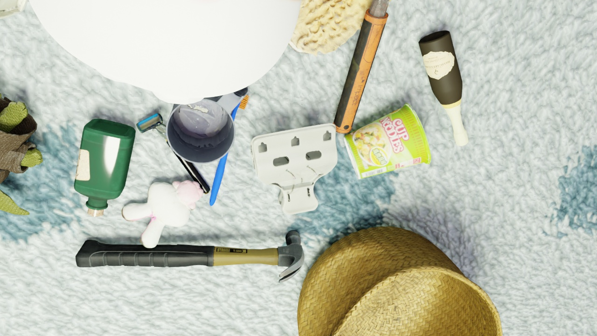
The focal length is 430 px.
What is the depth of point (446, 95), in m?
0.64
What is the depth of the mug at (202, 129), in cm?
56.6
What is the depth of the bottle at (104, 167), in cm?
58.7
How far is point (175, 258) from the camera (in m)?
0.63
